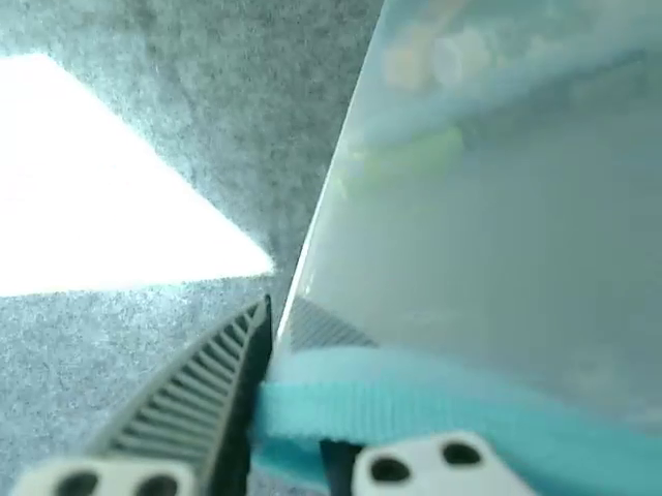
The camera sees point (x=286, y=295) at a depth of 239 mm.
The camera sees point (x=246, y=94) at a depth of 218 mm.
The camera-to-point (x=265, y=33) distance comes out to 211 mm.
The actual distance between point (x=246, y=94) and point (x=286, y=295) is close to 99 mm.
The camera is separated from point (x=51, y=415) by 271 mm.
